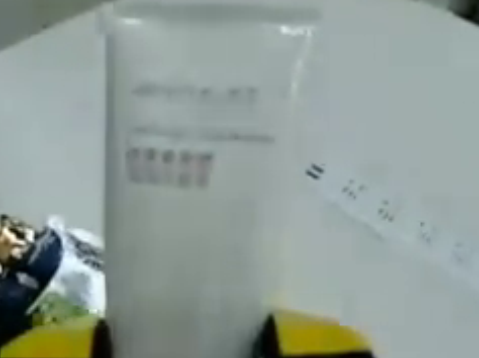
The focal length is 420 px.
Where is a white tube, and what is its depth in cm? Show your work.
Position in the image: (199, 231)
Opposite edges: (107, 238), (269, 264)
Span in pixels = √((269 − 107)² + (264 − 238)²) = 164 px
Physical span ≈ 4.1 cm
Distance from the camera = focal length × physical span / span in pixels = 420 × 4.1 / 164 = 10.5 cm
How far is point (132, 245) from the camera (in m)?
0.101
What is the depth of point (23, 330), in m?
0.278
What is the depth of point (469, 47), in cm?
62.0
